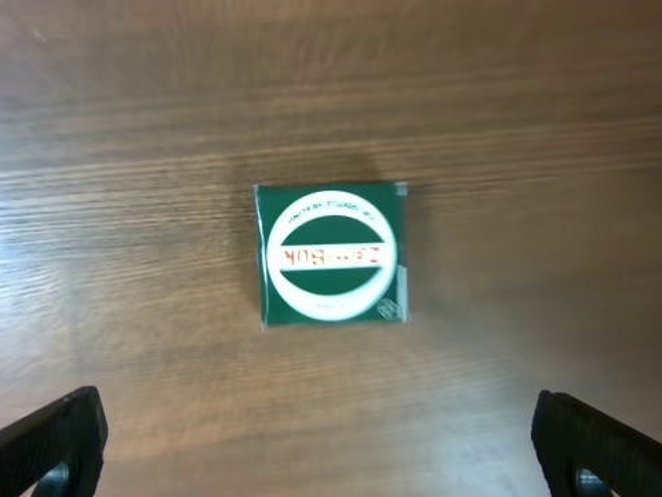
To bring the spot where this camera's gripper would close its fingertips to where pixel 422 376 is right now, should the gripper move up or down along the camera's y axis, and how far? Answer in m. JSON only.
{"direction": "down", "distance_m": 0.032}

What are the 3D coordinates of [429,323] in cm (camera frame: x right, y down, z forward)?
(5.1, 3.9, 23.2)

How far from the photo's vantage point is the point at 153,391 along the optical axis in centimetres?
22.1

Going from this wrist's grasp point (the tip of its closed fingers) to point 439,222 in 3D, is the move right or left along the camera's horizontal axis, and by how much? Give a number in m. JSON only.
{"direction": "right", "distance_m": 0.055}

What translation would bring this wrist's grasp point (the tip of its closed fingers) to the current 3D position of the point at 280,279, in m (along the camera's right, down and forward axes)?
(-0.022, -0.021, 0.102)

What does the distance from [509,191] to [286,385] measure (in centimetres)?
15.2

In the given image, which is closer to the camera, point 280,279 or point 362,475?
point 280,279

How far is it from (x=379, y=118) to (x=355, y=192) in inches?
1.87

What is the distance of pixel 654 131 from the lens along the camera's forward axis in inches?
9.27

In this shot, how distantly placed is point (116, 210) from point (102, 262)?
26mm

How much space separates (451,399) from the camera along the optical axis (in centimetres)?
23.6

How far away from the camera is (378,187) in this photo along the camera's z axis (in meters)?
0.20

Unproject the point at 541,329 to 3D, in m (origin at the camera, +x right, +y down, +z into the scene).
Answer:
(0.112, 0.043, 0.238)

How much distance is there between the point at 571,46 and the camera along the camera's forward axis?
0.745 ft

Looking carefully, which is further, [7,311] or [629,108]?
[629,108]

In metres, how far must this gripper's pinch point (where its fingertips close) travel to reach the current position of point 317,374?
0.14

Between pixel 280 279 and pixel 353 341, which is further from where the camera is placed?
pixel 353 341

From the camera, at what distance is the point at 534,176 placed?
0.23 m

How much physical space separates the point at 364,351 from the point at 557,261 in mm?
113

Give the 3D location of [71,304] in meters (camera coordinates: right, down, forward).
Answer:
(-0.125, 0.027, 0.213)

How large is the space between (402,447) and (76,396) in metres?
0.19

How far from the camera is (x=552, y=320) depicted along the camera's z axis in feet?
0.78

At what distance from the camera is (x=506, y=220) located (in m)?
0.23

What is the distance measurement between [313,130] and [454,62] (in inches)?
3.08

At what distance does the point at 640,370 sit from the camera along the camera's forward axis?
9.68 inches
